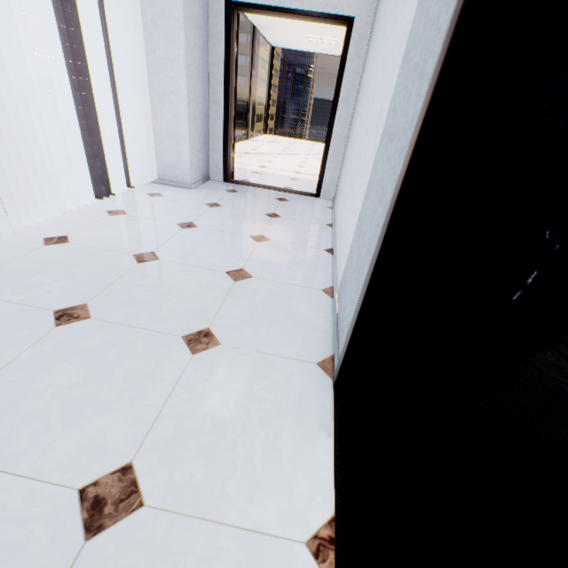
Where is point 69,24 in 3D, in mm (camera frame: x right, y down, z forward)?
(-54007, -65413, 71562)

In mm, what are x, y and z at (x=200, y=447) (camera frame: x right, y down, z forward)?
(-320, 626, 1085)

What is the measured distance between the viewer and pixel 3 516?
0.85m

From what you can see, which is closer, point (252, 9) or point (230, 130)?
point (252, 9)

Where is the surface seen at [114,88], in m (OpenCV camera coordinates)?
(-2.06, -2.38, 3.45)

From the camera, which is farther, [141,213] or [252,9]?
[252,9]

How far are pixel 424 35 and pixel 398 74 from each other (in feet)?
1.14

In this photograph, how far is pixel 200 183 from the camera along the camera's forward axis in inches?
165

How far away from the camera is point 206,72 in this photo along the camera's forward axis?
12.3ft

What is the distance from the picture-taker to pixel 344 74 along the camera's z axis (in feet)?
11.9

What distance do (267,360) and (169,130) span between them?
3.44m

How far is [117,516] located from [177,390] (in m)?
0.46

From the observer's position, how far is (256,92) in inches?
2418

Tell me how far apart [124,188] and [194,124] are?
122cm

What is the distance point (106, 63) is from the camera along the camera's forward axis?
3283 mm

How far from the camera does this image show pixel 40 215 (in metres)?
2.63

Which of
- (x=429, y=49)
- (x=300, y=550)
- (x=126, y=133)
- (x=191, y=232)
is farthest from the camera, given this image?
(x=126, y=133)

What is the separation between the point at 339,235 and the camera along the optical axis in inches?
103

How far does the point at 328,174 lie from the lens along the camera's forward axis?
4.27m

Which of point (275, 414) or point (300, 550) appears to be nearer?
point (300, 550)

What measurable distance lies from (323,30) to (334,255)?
8.35 m

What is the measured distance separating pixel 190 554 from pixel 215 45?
15.9ft

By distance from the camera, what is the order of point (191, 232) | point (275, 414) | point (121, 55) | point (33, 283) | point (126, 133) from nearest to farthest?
point (275, 414), point (33, 283), point (191, 232), point (121, 55), point (126, 133)
